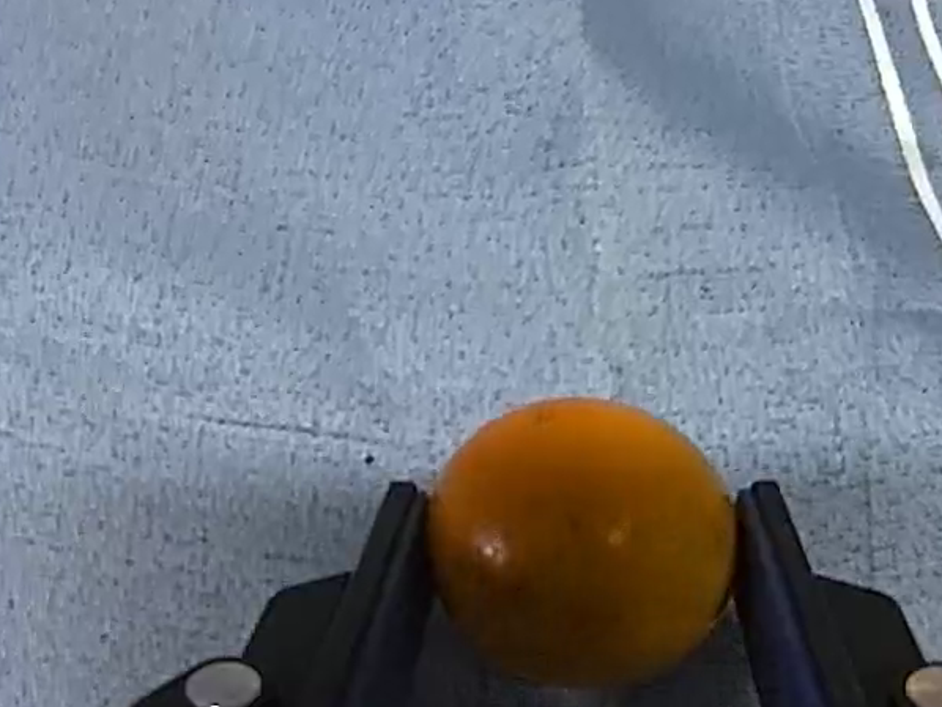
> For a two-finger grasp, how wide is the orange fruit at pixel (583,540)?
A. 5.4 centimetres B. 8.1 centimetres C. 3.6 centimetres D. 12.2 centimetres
C
